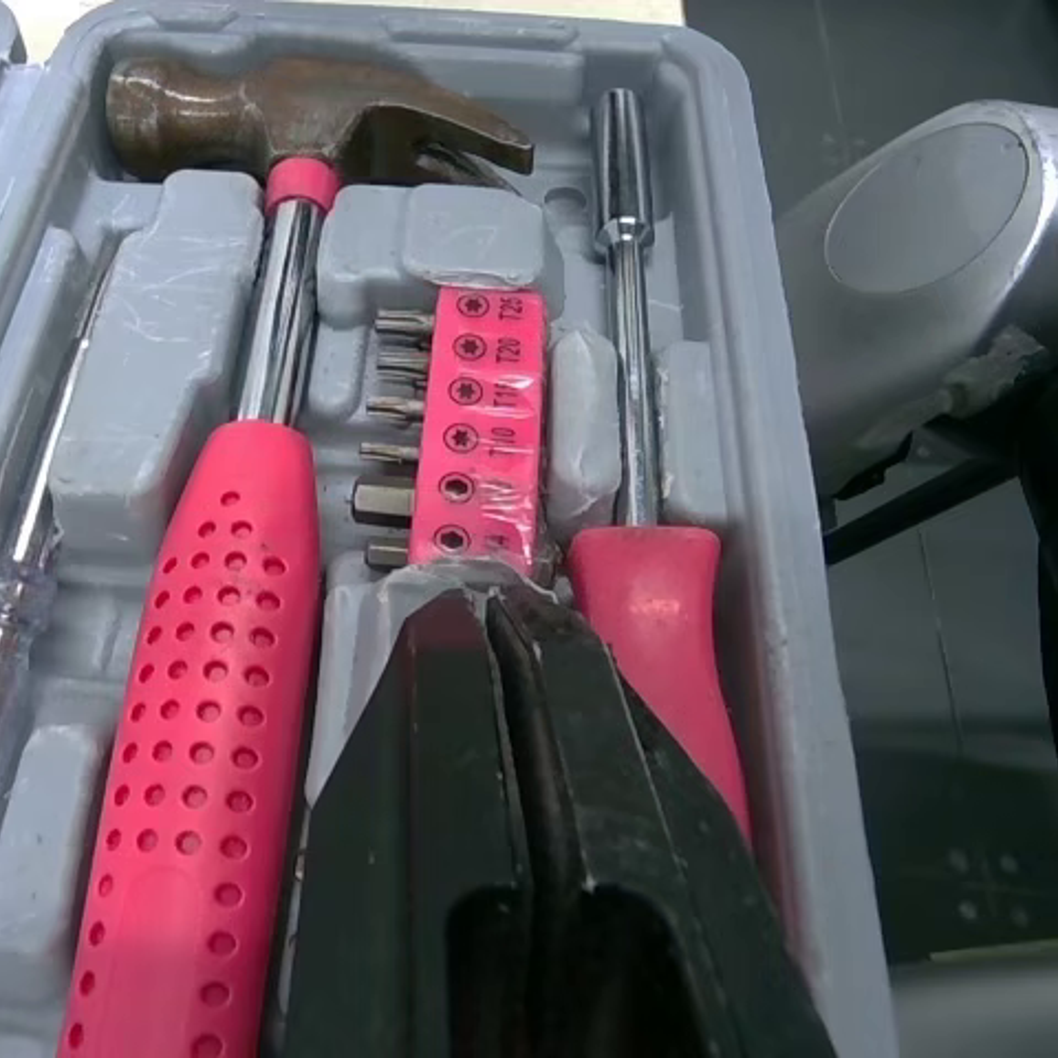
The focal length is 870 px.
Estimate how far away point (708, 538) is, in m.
0.105
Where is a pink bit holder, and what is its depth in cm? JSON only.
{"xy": [472, 422], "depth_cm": 11.6}
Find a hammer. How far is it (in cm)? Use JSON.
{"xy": [241, 664], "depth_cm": 9.8}
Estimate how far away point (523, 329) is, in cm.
12.3
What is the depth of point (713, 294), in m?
0.125
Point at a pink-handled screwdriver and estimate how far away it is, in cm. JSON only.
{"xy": [649, 598], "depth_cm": 10.1}
